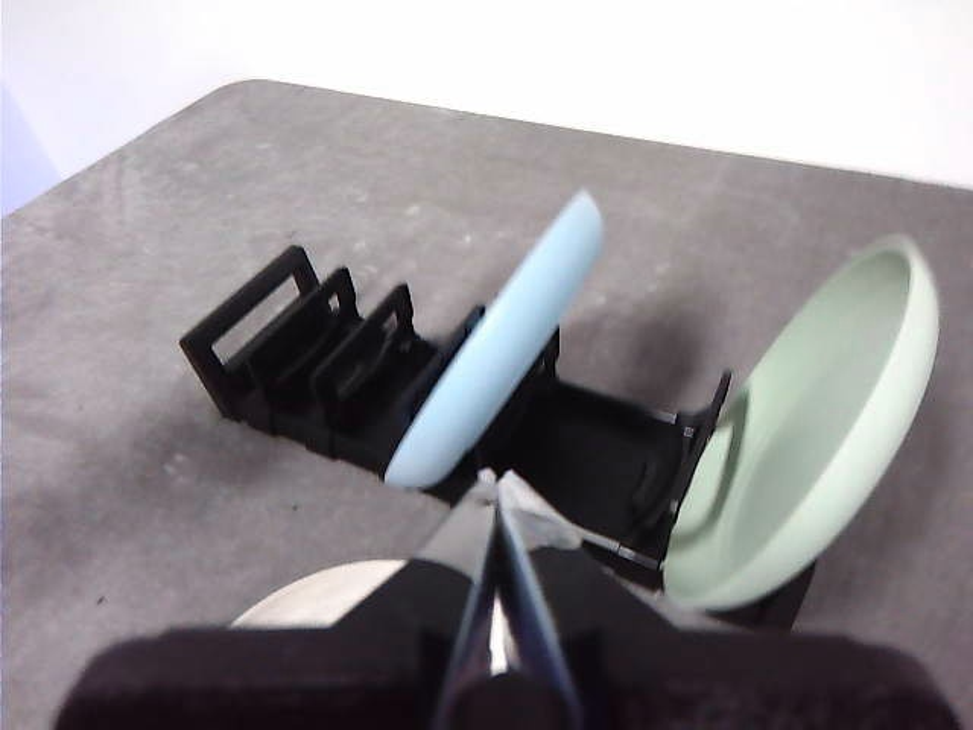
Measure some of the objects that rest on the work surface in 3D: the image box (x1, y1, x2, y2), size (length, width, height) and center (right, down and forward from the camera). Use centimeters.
- white plate: [385, 192, 602, 488], [14.1, 3.6, 18.5], [1.6, 2.6, 35.8] cm

